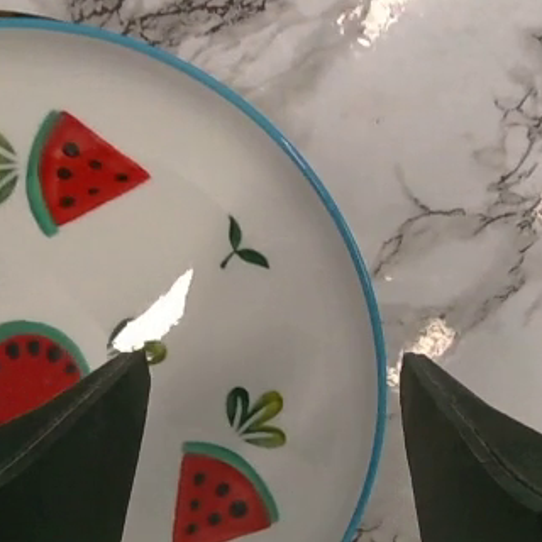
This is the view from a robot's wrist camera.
**Question:** Where is the plate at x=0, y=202 left-right relative to the gripper fingers, and how far, in centimetres? Format: JSON Use signs: + is left.
**Answer:** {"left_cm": 8.3}

**Question:** Determine if the end effector, advanced 4 cm along its pointing direction, would still be short of the plate. Format: JSON
**Answer:** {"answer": true}

